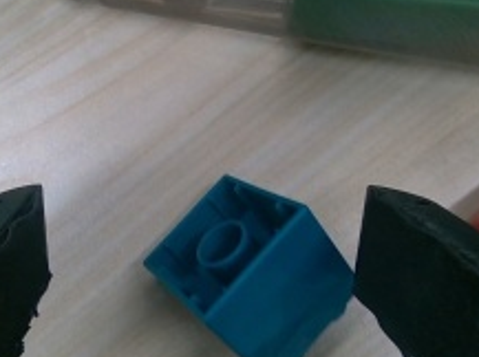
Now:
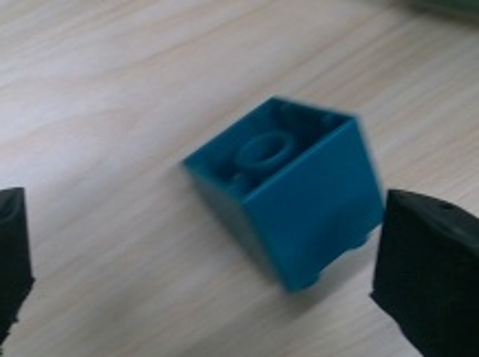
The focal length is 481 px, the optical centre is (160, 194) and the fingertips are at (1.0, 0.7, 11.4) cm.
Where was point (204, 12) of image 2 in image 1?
[97, 68]
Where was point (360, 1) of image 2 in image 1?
[251, 40]
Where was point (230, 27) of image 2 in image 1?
[124, 81]
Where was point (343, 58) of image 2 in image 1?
[236, 101]
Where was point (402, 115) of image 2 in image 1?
[298, 155]
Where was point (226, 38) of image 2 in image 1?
[120, 93]
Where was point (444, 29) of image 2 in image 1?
[335, 62]
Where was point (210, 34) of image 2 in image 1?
[104, 90]
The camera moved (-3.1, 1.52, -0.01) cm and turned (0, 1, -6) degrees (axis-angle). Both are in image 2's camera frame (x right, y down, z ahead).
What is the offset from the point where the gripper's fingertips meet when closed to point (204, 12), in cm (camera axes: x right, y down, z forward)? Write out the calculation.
Same point in image 1: (97, 68)
Lens distortion: small
With the camera's turn undone = (97, 68) rotated by (0, -1, 6) degrees = (102, 61)
Disparity in x = 102 - 204 = -102 px
Pixels from centre = 102 - 160 = -58 px
Depth = (focal length * move right - pixels from centre * move ahead) / disparity = (481 * (-3.1) - (-58) * (-0.01)) / (-102) = (-1491.1 - 0.58) / (-102) = -1491.68 / (-102) = 14.6 cm
Right of the camera = (x - centre x) * depth / focal length = (204 - 160) * 14.6 / 481 = 1.3 cm
Down from the camera = (y - centre y) * depth / focal length = (12 - 194) * 14.6 / 481 = -5.5 cm
From the fingertips = (right, down, depth) - fingertips = (1.3, -5.5, 14.6) - (1.0, 0.7, 11.4) = (0.3, -6.2, 3.2) cm
Is that point where the fingertips would close? no
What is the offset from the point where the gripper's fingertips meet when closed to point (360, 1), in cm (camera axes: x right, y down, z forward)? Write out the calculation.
Same point in image 1: (251, 40)
Lens distortion: small
With the camera's turn undone = (251, 40) rotated by (0, -1, 6) degrees = (258, 50)
Disparity in x = 258 - 360 = -102 px
Pixels from centre = 258 - 160 = 98 px
Depth = (focal length * move right - pixels from centre * move ahead) / disparity = (481 * (-3.1) - 98 * (-0.01)) / (-102) = (-1491.1 - (-0.98)) / (-102) = -1490.12 / (-102) = 14.6 cm
Right of the camera = (x - centre x) * depth / focal length = (360 - 160) * 14.6 / 481 = 6.1 cm
Down from the camera = (y - centre y) * depth / focal length = (1 - 194) * 14.6 / 481 = -5.9 cm
From the fingertips = (right, down, depth) - fingertips = (6.1, -5.9, 14.6) - (1.0, 0.7, 11.4) = (5.1, -6.6, 3.2) cm
Is that point where the fingertips would close? no
